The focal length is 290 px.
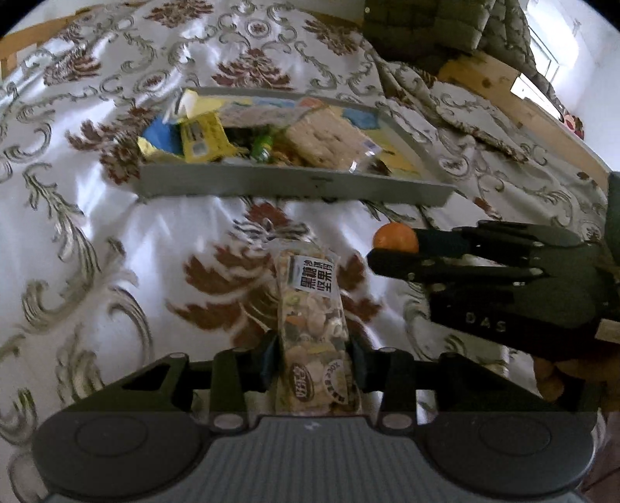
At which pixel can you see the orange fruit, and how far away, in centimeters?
(395, 238), 18.9 centimeters

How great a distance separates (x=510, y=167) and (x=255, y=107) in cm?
44.9

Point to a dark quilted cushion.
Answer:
(426, 27)

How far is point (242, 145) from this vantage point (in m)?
0.294

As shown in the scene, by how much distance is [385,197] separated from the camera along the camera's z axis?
1.021 ft

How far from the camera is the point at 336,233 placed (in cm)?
27.3

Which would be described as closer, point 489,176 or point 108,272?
point 108,272

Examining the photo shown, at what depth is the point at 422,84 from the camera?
1.810 ft

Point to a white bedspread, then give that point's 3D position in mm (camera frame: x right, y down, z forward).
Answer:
[97,232], at (-168, -28, 175)

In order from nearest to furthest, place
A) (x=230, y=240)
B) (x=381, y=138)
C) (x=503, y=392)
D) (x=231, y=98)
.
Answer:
(x=503, y=392) < (x=230, y=240) < (x=231, y=98) < (x=381, y=138)

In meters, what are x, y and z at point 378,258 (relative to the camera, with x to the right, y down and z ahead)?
(0.041, -0.006, 0.179)

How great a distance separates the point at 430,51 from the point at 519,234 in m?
0.775

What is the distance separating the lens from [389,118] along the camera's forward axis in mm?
439

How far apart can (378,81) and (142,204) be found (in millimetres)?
595

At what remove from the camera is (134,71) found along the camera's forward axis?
1.125 ft

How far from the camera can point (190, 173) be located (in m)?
0.222

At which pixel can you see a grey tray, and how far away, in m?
[294,183], 0.264 m

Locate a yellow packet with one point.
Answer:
(203, 135)

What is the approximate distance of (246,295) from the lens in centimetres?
19.6

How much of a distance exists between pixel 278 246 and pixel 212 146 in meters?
0.137

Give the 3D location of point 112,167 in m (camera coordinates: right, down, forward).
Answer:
(-0.195, -0.098, 0.216)

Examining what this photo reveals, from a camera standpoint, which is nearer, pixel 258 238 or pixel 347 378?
pixel 347 378

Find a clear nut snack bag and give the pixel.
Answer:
(316,329)
